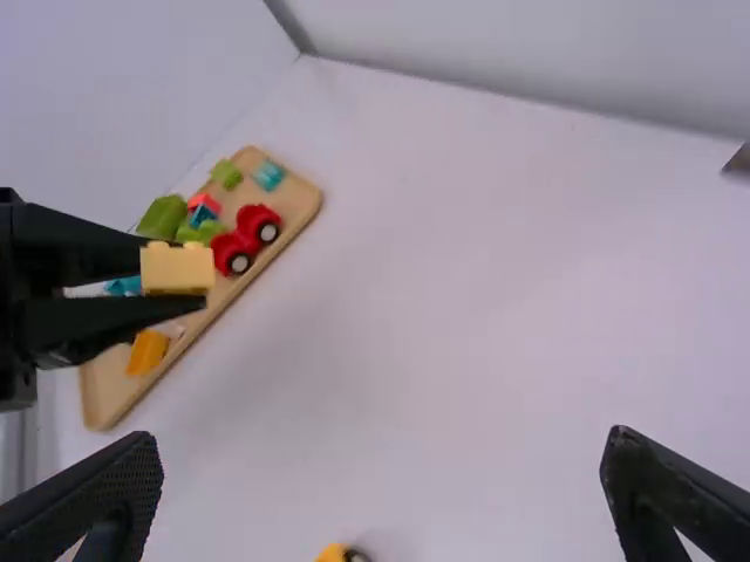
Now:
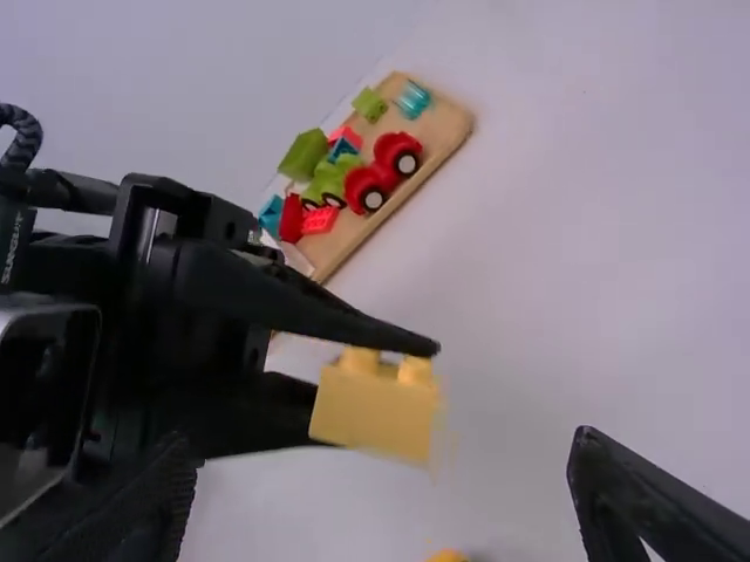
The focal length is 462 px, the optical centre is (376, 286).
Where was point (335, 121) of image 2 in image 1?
[190, 186]
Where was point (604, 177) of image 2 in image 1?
[423, 249]
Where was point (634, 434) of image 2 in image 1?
[455, 431]
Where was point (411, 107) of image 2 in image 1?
[267, 180]
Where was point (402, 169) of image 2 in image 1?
[264, 237]
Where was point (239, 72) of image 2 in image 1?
[85, 134]
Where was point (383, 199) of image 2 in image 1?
[248, 264]
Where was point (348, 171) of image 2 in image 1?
[213, 237]
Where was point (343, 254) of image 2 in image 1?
[214, 314]
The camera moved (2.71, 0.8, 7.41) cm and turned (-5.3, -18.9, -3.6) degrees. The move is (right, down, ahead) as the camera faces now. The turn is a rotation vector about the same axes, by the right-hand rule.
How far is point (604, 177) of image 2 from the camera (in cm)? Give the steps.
In image 1: (423, 249)
Lens distortion: small
Corrected for the turn = (423, 249) rotated by (5.3, 18.9, 3.6) degrees = (594, 208)
Disparity in y = 208 − 177 = 31 px
Pixels from centre = 208 − 286 = -78 px
Depth = (focal length × move down − pixels from centre × move ahead) / disparity = (462 × 0.8 − (-78) × 7.41) / 31 = (369.6 − (-577.98)) / 31 = 947.58 / 31 = 30.6 cm
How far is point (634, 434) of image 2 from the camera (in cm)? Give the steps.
In image 1: (455, 431)
Lens distortion: small
Corrected for the turn = (455, 431) rotated by (5.3, 18.9, 3.6) degrees = (614, 409)
Disparity in y = 409 − 434 = -25 px
Pixels from centre = 409 − 286 = 123 px
Depth = (focal length × move down − pixels from centre × move ahead) / disparity = (462 × 0.8 − 123 × 7.41) / (-25) = (369.6 − 911.43) / (-25) = -541.83 / (-25) = 21.7 cm
